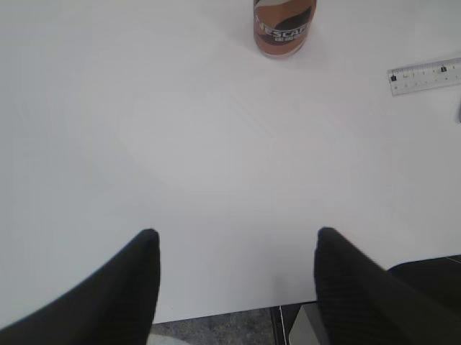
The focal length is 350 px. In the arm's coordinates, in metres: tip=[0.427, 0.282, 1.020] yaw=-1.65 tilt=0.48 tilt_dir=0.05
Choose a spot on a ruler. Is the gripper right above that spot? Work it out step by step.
Ruler: pixel (415, 78)
Spot straight below the gripper: (249, 217)
Error right in the picture: about 0.175 m
Error up in the picture: about 0.149 m
Picture right, in the arm's axes = (cos(yaw), sin(yaw)) = (cos(-1.65), sin(-1.65)) = (-0.079, -0.997)
Picture up, in the arm's axes = (-sin(yaw), cos(yaw)) = (0.997, -0.079)
Move = error right * picture right + error up * picture up = 0.175 * (-0.079, -0.997) + 0.149 * (0.997, -0.079) = (0.135, -0.186) m
Target = tip + move = (0.427, 0.282) + (0.135, -0.186) = (0.562, 0.096) m
Distance to move = sqrt(0.135^2 + (-0.186)^2) = 0.230 m
Lined up (within 0.02 m)? 0.230 >= 0.02, so no
